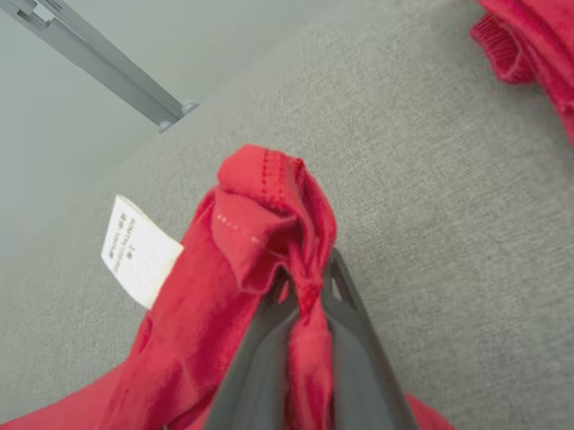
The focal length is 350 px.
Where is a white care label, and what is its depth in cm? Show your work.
Location: (141, 251)
Edges: (113, 275), (156, 225)
Span in the image = sqrt((156 - 113)^2 + (275 - 225)^2) = 66 px
Actual span: about 2.4 cm
Depth = focal length * actual span / span in the image = 350 * 2.4 / 66 = 12.7 cm
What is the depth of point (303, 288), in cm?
8.4
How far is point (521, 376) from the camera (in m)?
0.12
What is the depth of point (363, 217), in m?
0.18
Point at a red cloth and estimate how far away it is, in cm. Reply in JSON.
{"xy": [260, 229], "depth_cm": 8.5}
